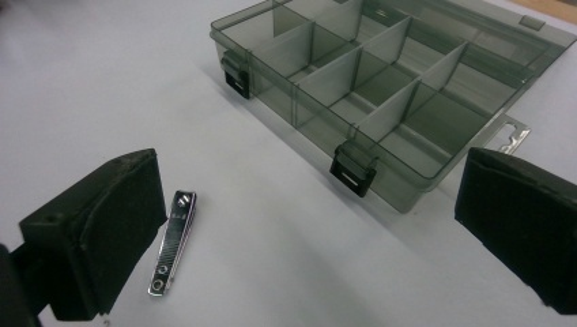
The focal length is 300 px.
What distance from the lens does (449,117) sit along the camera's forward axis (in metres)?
0.186

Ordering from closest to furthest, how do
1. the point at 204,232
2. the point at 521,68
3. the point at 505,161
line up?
1. the point at 505,161
2. the point at 204,232
3. the point at 521,68

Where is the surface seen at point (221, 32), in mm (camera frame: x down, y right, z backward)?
(-98, -49, -219)

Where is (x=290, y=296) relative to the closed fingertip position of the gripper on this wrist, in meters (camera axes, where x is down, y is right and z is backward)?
(0.059, -0.007, -0.039)

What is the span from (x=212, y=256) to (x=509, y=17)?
36.3 centimetres

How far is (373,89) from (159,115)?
6.46 inches

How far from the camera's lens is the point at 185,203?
0.563 feet

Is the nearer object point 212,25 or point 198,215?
point 198,215

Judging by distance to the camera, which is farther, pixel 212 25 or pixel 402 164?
pixel 212 25

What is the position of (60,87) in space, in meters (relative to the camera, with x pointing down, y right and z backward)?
(-0.064, -0.189, -0.244)

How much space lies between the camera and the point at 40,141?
0.690 ft

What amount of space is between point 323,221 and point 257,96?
0.364 ft

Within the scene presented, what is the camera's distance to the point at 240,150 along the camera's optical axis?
207 mm

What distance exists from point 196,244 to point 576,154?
10.36 inches

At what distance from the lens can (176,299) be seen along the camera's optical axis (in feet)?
0.492

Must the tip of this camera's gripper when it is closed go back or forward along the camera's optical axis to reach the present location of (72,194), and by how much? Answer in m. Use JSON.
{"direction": "back", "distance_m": 0.050}

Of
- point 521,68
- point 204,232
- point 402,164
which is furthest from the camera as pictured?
point 521,68

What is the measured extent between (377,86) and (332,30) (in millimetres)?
73

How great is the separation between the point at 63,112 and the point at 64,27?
0.432ft

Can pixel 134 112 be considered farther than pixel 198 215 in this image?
Yes

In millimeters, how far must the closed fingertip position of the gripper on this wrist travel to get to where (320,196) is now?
75

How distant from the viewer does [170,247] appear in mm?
160

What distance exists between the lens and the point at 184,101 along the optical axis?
235mm

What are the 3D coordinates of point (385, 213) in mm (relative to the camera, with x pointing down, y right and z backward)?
(30, 60, -179)

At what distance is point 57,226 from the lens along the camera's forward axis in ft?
0.170

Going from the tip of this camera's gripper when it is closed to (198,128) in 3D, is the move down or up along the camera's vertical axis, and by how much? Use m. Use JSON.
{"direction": "up", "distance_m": 0.034}

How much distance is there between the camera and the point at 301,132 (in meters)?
0.213
